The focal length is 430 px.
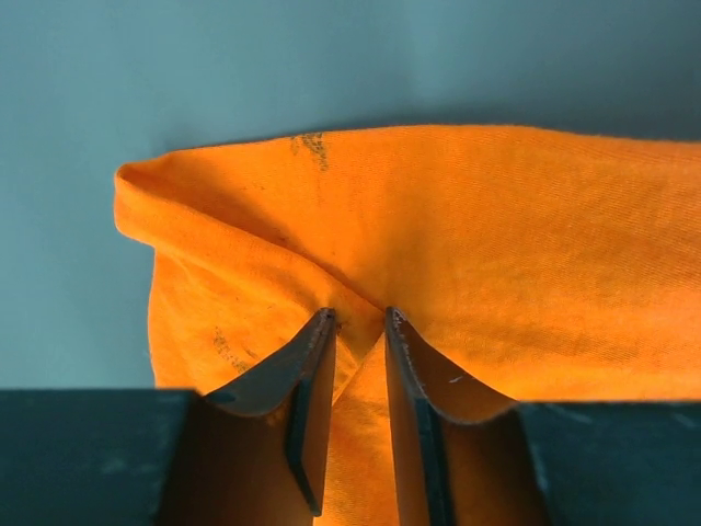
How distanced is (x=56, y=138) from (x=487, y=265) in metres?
0.171

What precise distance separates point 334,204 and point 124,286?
0.114 metres

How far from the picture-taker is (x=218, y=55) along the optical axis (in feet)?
0.438

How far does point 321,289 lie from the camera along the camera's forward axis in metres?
0.143

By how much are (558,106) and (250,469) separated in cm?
11.0

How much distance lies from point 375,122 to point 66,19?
0.115 meters

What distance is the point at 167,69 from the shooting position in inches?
5.55

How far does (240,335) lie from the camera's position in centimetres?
15.8

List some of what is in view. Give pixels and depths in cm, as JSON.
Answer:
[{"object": "orange t-shirt", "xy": [460, 252], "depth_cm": 13.0}]

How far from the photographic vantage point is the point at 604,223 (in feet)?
0.376

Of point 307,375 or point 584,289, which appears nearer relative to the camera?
point 307,375

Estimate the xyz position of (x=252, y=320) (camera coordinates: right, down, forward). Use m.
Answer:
(-0.038, 0.021, 0.155)

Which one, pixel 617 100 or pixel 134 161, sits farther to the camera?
pixel 134 161

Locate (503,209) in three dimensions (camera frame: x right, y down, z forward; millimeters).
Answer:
(42, -15, 122)

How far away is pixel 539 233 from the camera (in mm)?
121

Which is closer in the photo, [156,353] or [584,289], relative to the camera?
[584,289]

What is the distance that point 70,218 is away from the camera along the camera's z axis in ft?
0.602

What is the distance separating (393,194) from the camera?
0.422 feet
